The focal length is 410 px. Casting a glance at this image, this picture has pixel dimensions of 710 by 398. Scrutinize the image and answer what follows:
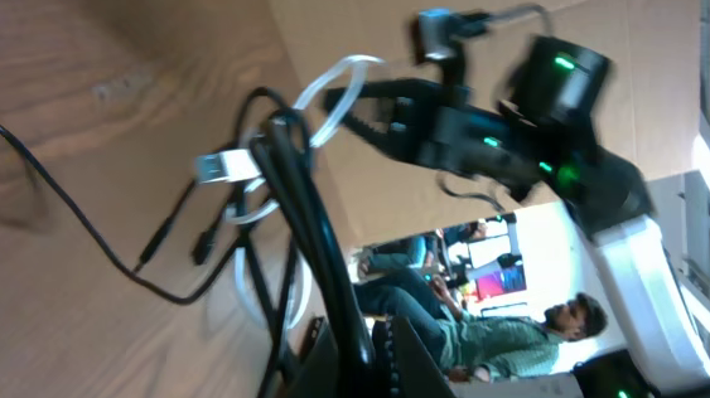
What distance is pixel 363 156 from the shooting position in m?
0.937

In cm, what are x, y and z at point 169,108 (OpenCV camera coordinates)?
(-20.7, -10.1, 46.4)

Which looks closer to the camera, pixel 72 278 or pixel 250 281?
pixel 72 278

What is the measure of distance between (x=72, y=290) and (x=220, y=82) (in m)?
0.356

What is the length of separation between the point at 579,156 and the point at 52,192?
0.416 m

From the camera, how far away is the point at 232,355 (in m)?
0.472

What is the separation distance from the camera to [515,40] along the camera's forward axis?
2.575 ft

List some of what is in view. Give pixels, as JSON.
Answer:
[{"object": "black cable", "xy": [300, 205]}, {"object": "white cable", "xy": [352, 88]}]

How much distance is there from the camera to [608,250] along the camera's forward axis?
341mm

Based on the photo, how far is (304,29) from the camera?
0.837 metres

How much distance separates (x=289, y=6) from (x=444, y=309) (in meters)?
1.671

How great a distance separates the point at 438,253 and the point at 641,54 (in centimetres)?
205.5

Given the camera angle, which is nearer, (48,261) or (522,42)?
(48,261)

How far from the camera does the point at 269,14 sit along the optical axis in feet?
2.659

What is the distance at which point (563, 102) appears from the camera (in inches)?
12.59

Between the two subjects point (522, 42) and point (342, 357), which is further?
point (522, 42)

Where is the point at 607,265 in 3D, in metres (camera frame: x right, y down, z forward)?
(0.221, 0.058, 0.348)

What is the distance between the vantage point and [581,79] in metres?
0.314
